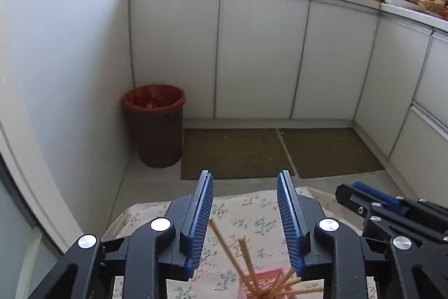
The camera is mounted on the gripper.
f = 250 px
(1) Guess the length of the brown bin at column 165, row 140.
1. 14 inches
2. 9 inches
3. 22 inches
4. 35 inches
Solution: 1. 14 inches
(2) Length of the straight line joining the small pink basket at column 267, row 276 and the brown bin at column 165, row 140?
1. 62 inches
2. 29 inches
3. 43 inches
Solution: 2. 29 inches
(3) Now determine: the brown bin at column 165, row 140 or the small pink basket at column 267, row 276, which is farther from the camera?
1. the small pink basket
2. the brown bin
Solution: 2. the brown bin
